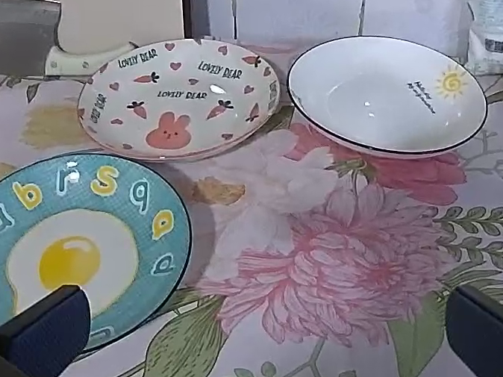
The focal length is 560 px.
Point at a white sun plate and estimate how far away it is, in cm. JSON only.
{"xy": [386, 95], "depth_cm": 59.8}
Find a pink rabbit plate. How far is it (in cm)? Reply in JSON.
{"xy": [178, 107], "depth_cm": 57.4}
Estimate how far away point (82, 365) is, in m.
0.36
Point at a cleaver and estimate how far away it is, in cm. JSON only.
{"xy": [8, 44], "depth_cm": 62.2}
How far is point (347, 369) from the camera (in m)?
0.36
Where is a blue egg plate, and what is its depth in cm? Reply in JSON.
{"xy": [65, 248], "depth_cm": 43.4}
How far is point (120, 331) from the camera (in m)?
0.36
